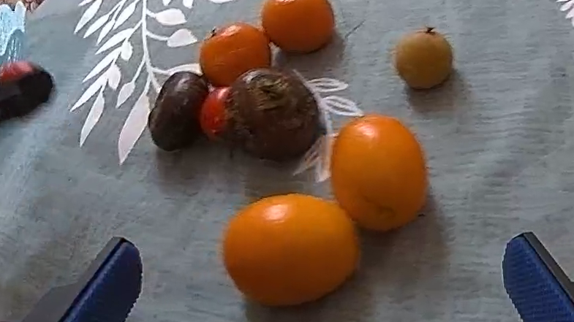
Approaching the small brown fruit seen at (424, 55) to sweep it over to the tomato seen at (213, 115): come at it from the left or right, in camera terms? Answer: right
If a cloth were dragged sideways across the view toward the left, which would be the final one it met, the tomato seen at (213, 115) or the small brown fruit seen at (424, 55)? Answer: the tomato
